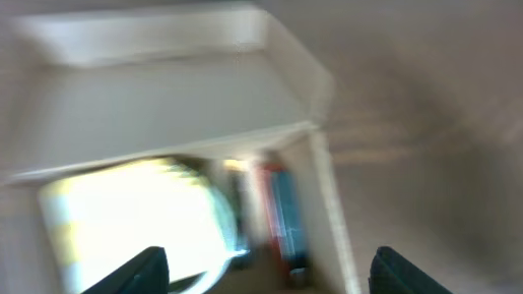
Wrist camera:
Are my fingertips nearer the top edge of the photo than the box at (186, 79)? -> No.
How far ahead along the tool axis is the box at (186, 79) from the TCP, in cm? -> Still 19.8 centimetres.
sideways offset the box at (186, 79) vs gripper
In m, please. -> 0.066 metres to the left, approximately.
